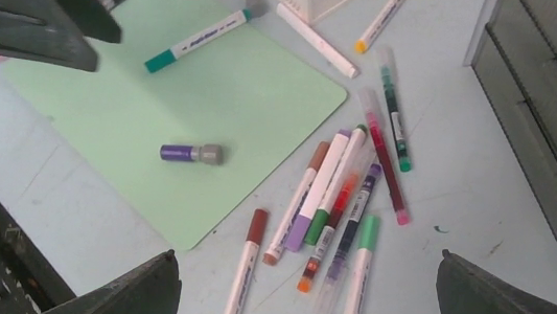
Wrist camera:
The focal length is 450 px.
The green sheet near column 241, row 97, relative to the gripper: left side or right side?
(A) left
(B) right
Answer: A
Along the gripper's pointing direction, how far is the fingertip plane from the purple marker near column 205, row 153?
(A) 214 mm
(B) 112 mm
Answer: A
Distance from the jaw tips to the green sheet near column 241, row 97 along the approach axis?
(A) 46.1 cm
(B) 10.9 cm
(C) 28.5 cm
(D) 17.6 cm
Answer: C
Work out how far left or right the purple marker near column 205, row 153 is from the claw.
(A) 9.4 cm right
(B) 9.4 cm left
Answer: B
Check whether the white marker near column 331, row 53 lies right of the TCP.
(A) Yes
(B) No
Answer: A
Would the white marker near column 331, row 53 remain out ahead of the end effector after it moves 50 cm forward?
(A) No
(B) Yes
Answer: A
